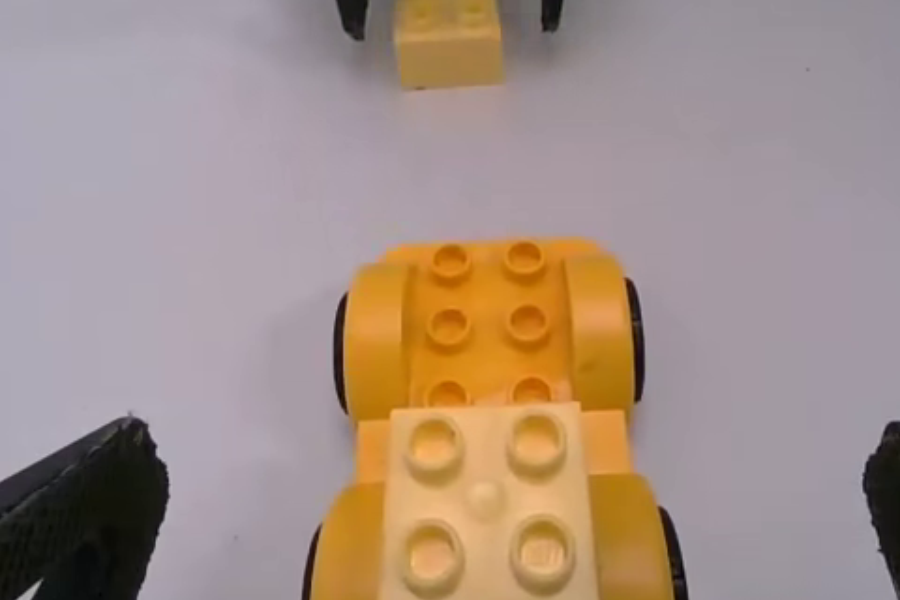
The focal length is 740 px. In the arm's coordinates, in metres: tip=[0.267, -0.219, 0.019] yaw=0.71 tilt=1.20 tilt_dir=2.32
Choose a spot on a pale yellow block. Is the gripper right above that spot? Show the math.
Pale yellow block: at (488, 531)
Going straight down, the gripper lands at: (523, 517)
Error right in the image ≈ -0.006 m
Error up in the image ≈ -0.002 m
Image right, in the arm's axes = (cos(yaw), sin(yaw)) = (cos(0.71), sin(0.71)) = (0.758, 0.652)
Image up, in the arm's axes = (-sin(yaw), cos(yaw)) = (-0.652, 0.758)
Move = error right × image right + error up × image up = -0.006 × (0.758, 0.652) + (-0.002) × (-0.652, 0.758) = (-0.003, -0.005) m
New position = tip + move = (0.267, -0.219) + (-0.003, -0.005) = (0.264, -0.224) m
Length of the move = √((-0.003)² + (-0.005)²) = 0.006 m
Lined up (within 0.02 m)? 0.006 < 0.02, so yes
